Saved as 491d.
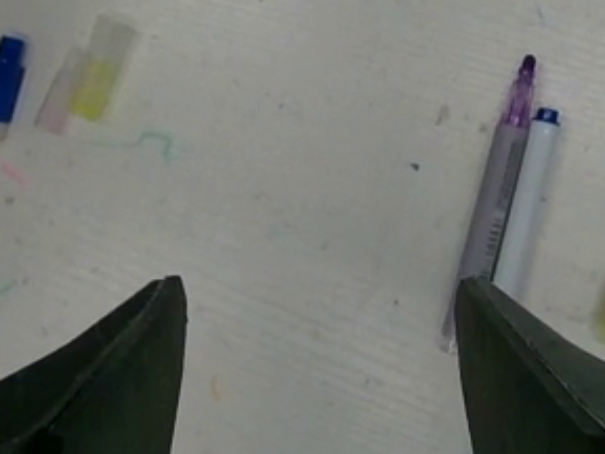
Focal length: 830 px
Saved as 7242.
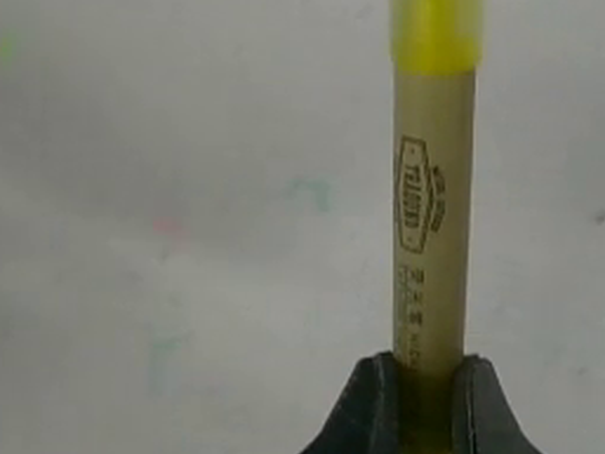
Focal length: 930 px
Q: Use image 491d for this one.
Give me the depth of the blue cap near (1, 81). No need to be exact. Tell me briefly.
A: Close to 313 mm.
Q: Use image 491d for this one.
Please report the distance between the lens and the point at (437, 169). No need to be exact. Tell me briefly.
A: The point at (437, 169) sits about 291 mm away.
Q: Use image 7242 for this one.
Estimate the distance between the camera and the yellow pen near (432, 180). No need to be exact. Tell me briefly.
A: The depth is 125 mm.
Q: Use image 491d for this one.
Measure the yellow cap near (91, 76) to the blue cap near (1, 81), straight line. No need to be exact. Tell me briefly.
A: I'd say 34 mm.
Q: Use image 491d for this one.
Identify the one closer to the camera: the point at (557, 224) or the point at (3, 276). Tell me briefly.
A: The point at (557, 224).
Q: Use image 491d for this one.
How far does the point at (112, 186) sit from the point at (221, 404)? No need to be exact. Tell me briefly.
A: roughly 91 mm
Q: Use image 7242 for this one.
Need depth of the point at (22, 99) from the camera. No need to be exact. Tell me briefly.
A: It's about 367 mm away.
